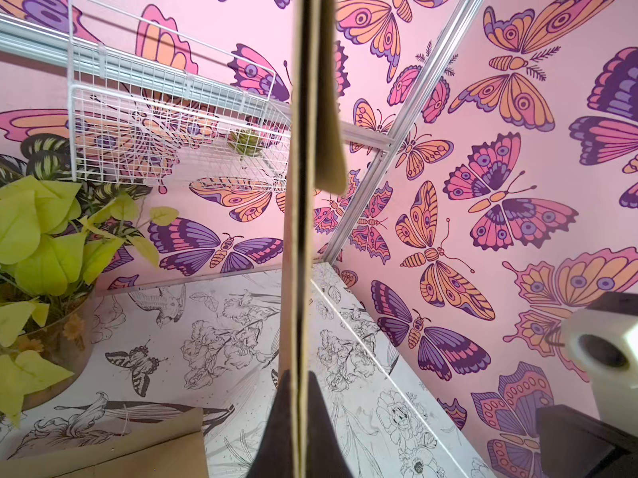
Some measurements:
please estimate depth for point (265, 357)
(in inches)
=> 21.8
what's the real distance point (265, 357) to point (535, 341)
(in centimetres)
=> 54.1
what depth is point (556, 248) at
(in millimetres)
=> 541
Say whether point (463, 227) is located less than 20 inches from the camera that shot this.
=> No
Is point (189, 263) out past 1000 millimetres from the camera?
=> No
